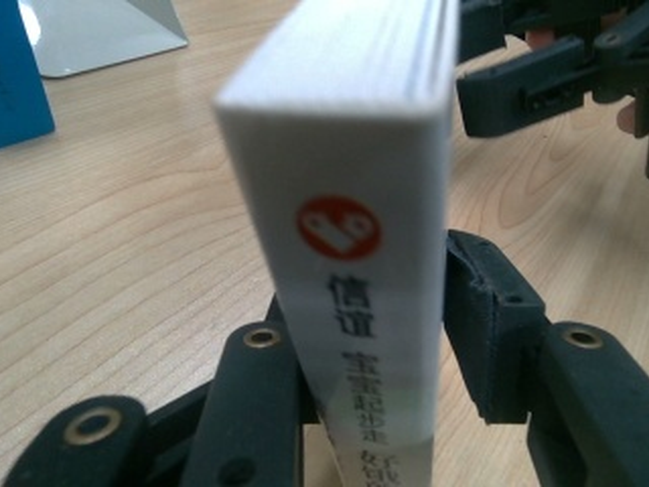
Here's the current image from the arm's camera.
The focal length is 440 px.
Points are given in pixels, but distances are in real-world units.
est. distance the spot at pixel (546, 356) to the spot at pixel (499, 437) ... 10 cm
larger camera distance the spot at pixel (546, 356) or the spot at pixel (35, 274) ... the spot at pixel (35, 274)
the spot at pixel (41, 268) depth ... 16 cm
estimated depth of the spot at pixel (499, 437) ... 15 cm
